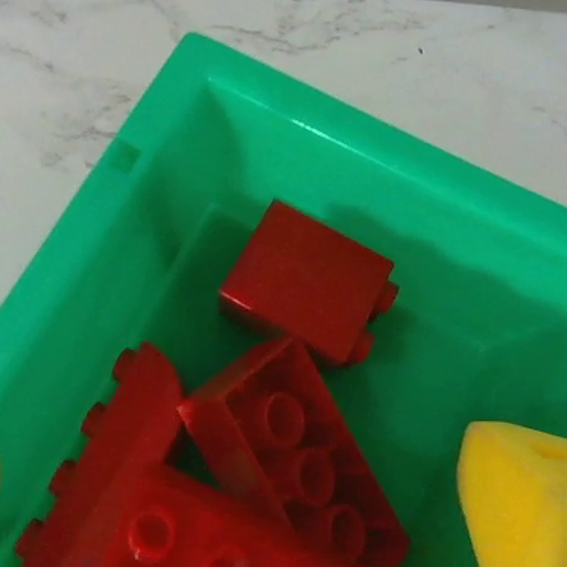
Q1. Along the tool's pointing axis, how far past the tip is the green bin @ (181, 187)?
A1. Around 0.075m.

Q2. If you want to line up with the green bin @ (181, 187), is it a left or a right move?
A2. Left.

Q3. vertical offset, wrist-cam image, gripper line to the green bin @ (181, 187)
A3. 0.015m up.

